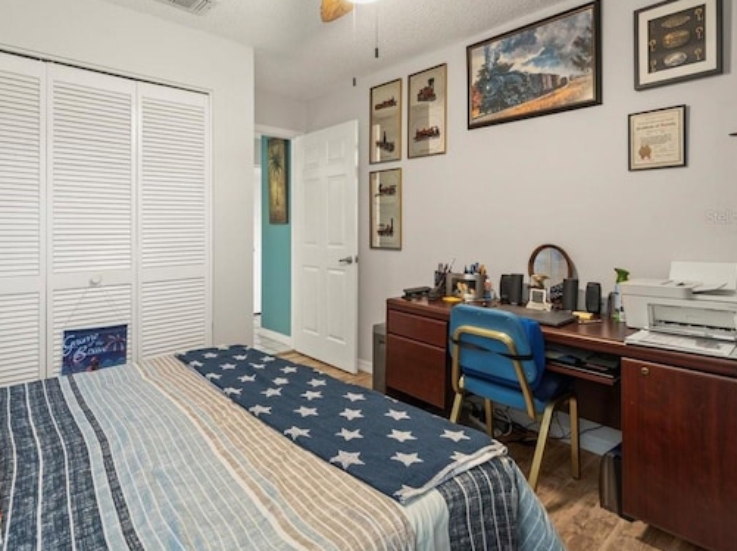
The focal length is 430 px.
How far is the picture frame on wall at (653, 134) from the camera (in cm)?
216.0
